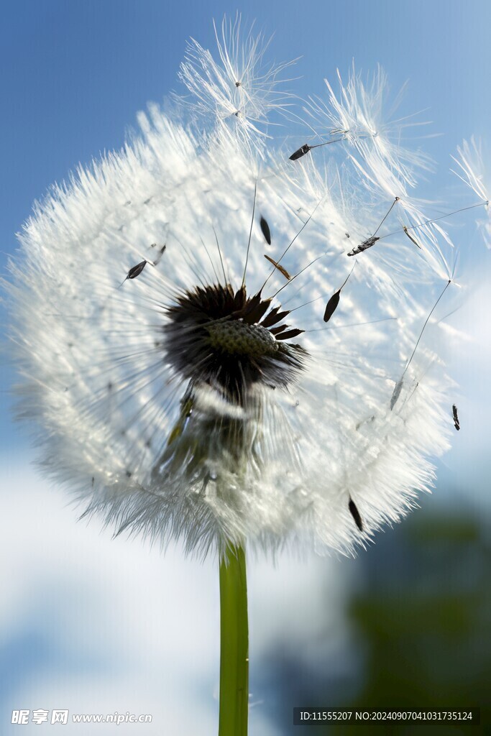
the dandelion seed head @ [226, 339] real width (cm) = 4
